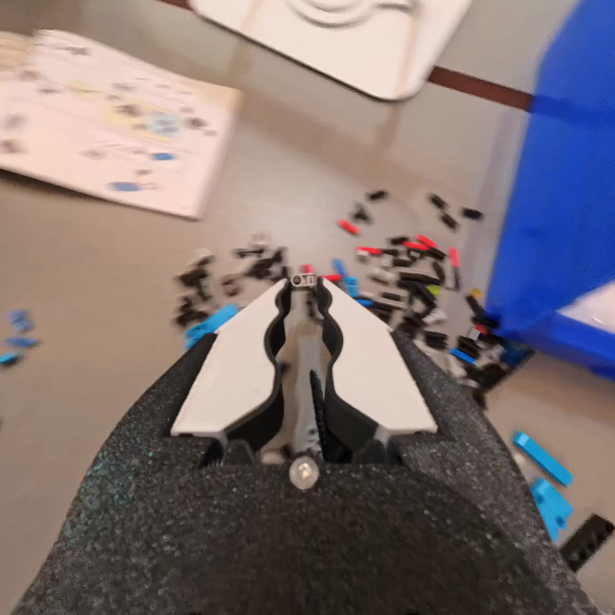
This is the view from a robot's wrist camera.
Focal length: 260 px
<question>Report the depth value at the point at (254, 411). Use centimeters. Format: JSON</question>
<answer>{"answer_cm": 6.7}</answer>
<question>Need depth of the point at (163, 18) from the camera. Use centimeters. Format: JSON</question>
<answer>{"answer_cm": 24.0}</answer>
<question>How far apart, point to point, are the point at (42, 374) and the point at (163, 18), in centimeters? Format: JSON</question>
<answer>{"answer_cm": 32.5}</answer>
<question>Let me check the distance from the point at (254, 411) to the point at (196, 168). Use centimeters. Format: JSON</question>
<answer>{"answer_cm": 21.4}</answer>
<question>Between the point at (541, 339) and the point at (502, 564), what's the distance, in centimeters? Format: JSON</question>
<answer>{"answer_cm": 14.6}</answer>
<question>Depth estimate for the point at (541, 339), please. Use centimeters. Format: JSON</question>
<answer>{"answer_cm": 14.4}</answer>
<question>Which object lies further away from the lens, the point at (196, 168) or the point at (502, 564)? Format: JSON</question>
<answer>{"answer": "point at (196, 168)"}</answer>
